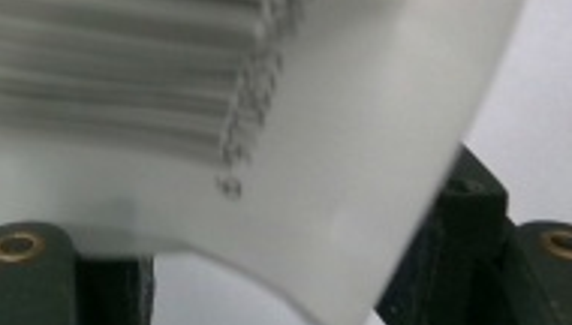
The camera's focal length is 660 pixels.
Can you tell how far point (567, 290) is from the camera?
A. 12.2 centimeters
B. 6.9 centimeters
B. 6.9 centimeters
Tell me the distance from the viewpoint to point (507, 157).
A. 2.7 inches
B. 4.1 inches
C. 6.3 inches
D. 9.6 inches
C. 6.3 inches
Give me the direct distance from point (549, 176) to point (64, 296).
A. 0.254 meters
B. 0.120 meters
B. 0.120 meters
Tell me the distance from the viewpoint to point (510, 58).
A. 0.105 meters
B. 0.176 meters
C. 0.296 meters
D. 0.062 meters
B. 0.176 meters
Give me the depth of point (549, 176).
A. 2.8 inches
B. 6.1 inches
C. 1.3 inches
B. 6.1 inches
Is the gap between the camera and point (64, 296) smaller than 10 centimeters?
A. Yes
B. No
A. Yes
